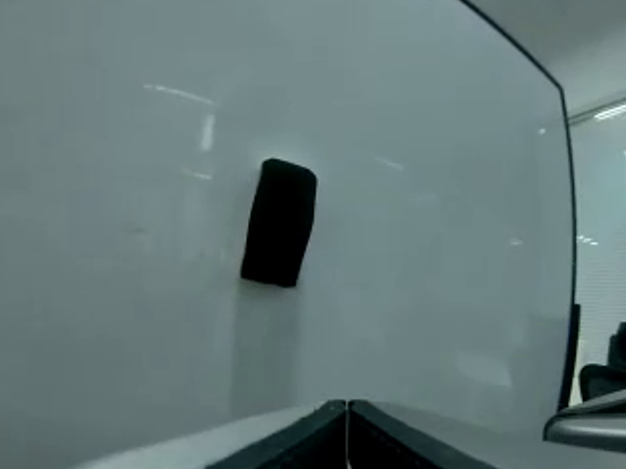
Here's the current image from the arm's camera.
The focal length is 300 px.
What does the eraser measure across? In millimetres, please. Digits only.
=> 53
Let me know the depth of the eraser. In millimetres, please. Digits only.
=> 258
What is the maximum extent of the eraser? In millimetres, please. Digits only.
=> 112
